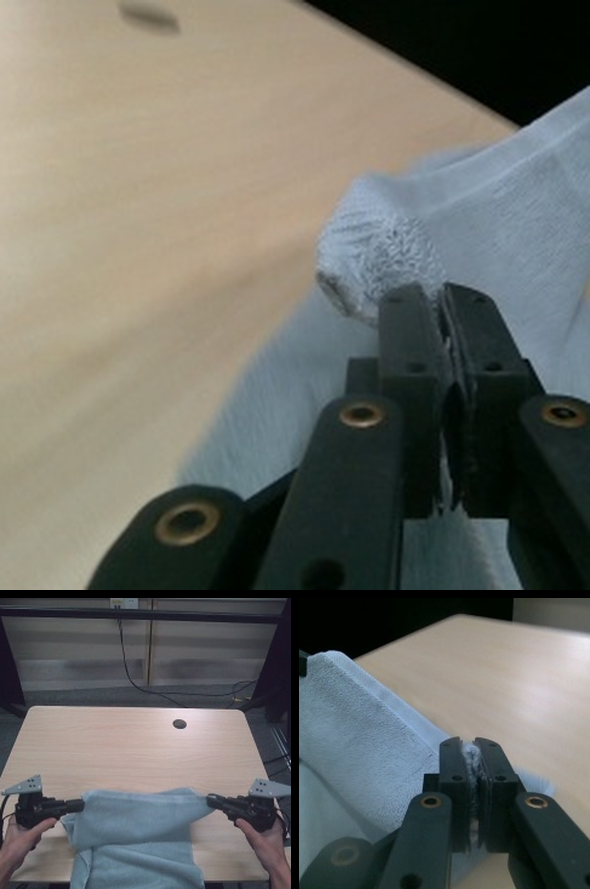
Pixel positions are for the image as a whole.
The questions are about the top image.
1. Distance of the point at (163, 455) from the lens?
I'd say 0.193 m.
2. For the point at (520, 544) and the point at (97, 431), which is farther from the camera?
The point at (97, 431) sits farther back.
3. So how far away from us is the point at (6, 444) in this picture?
0.185 m from the camera.
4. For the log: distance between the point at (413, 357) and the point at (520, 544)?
I'd say 0.030 m.
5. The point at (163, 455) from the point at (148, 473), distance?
Best guess: 0.008 m.
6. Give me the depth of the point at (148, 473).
Looks like 0.188 m.
